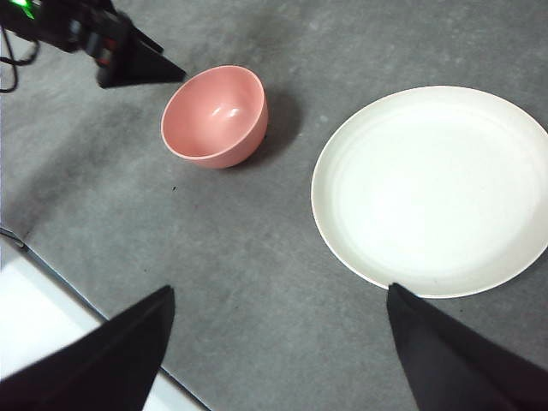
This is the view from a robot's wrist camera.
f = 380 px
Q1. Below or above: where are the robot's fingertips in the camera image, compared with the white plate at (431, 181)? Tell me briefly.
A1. In the camera image, the robot's fingertips are below the white plate at (431, 181).

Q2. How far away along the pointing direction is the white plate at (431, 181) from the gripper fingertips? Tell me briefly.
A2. That'd be 22.9 cm.

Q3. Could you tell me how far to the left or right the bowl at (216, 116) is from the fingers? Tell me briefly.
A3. I'd say 7.7 cm left.

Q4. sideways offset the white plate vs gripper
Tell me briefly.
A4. 13.5 cm right, roughly.

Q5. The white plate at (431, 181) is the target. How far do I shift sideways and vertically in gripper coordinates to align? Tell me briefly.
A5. Go 13.5 cm right and 3.6 cm down.

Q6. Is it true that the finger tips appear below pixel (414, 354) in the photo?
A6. No.

